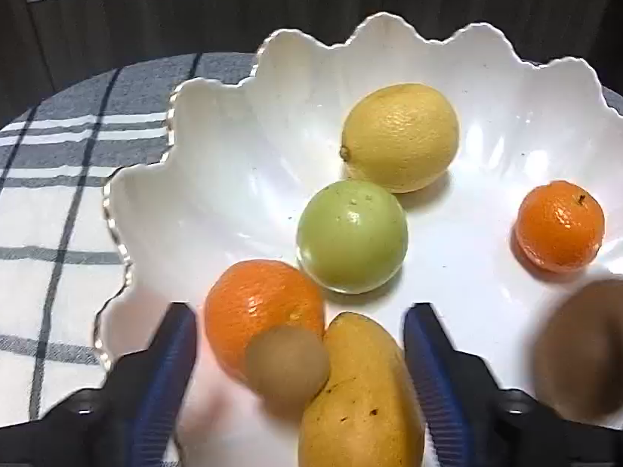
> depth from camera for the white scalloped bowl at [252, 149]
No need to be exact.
9 inches
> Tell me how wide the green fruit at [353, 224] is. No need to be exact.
2 inches
